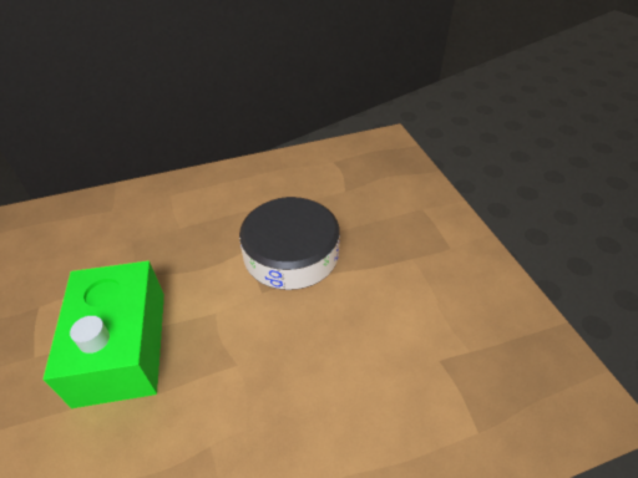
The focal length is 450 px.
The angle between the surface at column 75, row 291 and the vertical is 90 degrees.
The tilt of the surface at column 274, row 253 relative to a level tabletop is 1 degree.
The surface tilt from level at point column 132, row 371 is 89 degrees.
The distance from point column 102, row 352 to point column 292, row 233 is 6.5 inches.
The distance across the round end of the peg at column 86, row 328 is 0.8 inches.
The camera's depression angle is 47 degrees.
